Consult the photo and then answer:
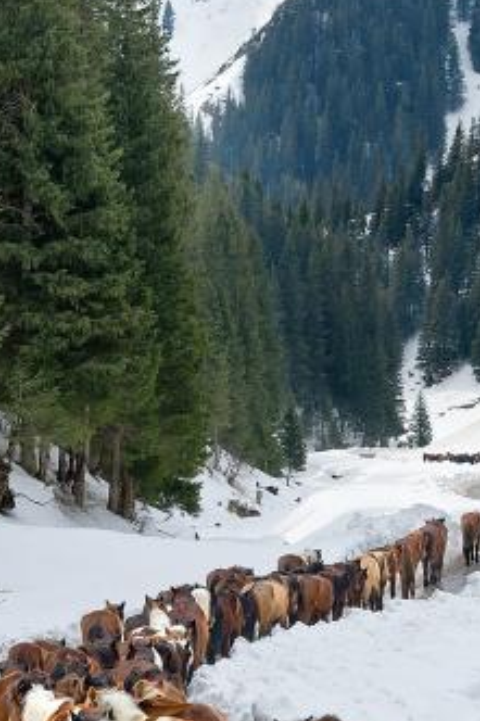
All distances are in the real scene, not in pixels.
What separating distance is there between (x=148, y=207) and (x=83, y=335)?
8.20 metres

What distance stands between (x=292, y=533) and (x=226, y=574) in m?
23.9

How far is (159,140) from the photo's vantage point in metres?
40.7

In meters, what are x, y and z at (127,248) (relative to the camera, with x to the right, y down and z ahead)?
(-3.18, -3.12, 37.14)

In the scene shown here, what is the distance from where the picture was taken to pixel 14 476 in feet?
117

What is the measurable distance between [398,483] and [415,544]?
31.5 m

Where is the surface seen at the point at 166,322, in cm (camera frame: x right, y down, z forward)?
(-224, -112, 3961)

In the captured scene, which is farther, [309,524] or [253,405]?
[253,405]

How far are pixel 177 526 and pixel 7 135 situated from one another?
1364 cm

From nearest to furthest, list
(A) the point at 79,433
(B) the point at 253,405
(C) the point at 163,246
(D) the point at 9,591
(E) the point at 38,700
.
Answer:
(E) the point at 38,700 → (D) the point at 9,591 → (A) the point at 79,433 → (C) the point at 163,246 → (B) the point at 253,405

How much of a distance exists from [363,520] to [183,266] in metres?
10.0

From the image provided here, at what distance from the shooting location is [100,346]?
112 ft

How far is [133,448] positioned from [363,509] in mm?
9736

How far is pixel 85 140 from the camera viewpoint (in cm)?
3426

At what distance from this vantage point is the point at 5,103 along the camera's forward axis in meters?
35.3

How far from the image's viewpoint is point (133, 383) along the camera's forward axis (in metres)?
34.2

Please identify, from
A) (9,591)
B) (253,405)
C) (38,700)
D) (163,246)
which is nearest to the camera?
(38,700)

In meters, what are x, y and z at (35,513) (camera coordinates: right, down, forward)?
(-5.46, 4.11, 34.28)

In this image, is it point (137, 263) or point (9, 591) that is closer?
point (9, 591)

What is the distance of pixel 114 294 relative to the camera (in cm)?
3372

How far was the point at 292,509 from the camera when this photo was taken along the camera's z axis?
55957 mm

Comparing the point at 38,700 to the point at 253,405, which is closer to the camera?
the point at 38,700

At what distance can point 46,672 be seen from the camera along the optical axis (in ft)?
48.0
